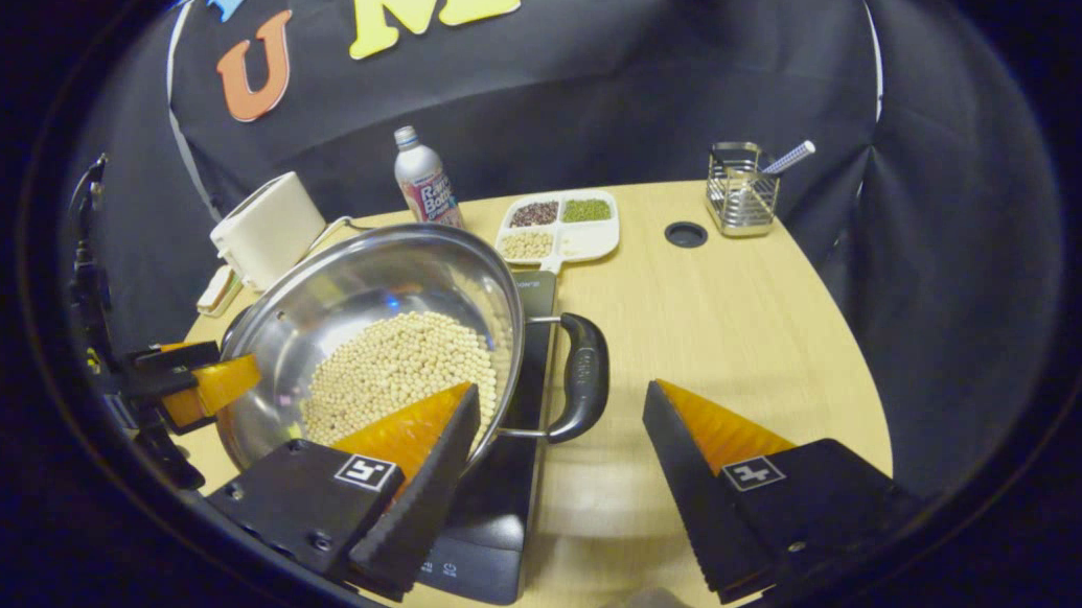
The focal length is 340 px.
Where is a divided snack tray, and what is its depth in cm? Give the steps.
Location: (582, 238)
Edges: (497, 238), (619, 225)
Size in the image = √((619 − 497)² + (238 − 225)²) = 123 px
Actual size ≈ 16.3 cm
Distance from the camera = focal length × actual size ÷ size in the image = 340 × 16.3 ÷ 123 = 45.1 cm
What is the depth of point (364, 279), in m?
0.292
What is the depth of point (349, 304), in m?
0.288
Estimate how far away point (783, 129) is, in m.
0.497
